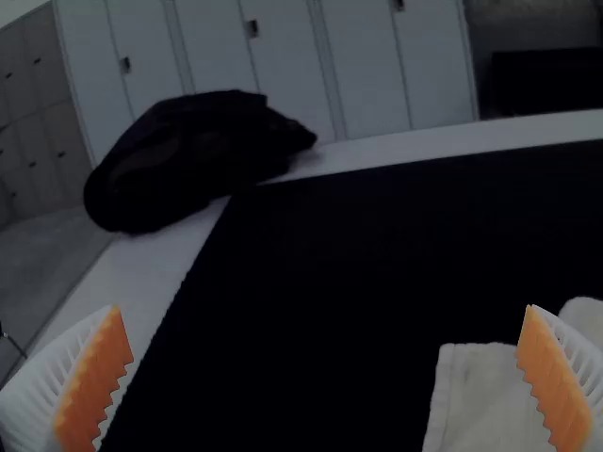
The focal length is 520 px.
From where this photo was taken, how far away is point [460, 53] (m)? Tell me briefly. Approximately 3.20 meters.
From where this photo was taken, how far away is point [292, 96] (m)? Tell me briefly. Approximately 3.37 meters.
From where this photo was taken, how far away is point [429, 78] (m)? Tell me briefly. Approximately 3.29 meters.
From where this photo was taken, how far away is point [58, 21] (m)? Tell me briefly. Approximately 3.08 meters.
From where this photo was taken, how far away is point [77, 56] (m)? Tell me briefly. Approximately 3.21 meters.
From where this photo was taken, how far away is point [260, 77] (m)? Tell me briefly. Approximately 3.31 meters.
distance point [58, 21] and point [292, 96]
[m] Tell me briefly. About 1.95 meters.
Please compute the straight-line distance between point [429, 78] and point [86, 260]. [m] Tell me briefly. The distance is about 2.49 meters.
